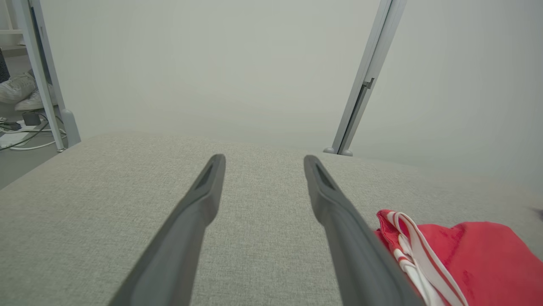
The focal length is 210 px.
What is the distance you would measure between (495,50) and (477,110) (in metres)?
0.19

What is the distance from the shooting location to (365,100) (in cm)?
68.7

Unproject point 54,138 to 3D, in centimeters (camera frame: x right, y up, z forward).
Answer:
(-93.1, 3.2, 85.3)

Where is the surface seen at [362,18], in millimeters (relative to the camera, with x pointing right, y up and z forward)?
(259, 361, 578)

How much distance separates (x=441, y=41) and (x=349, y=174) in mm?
554

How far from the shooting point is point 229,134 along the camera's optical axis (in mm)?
754

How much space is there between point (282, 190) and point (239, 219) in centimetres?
8.6

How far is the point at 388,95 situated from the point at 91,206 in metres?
0.78

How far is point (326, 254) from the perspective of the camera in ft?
0.73

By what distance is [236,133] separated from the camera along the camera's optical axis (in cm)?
75.4

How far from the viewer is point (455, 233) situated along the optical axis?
0.23 meters

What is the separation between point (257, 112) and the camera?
71.5cm

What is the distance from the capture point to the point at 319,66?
640 millimetres

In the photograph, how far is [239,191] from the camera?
0.975 ft

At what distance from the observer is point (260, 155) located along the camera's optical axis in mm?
406

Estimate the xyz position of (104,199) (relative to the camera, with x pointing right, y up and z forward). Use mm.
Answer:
(-208, -66, 252)

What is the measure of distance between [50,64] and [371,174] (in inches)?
40.76

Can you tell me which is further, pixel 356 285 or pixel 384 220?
pixel 384 220

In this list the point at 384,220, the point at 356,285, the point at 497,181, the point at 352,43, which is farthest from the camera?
the point at 352,43

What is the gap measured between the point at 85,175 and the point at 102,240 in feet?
0.45

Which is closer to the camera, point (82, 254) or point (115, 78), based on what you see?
point (82, 254)

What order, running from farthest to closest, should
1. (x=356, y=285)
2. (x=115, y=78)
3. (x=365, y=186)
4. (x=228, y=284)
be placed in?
1. (x=115, y=78)
2. (x=365, y=186)
3. (x=228, y=284)
4. (x=356, y=285)

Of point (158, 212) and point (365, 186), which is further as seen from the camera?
point (365, 186)
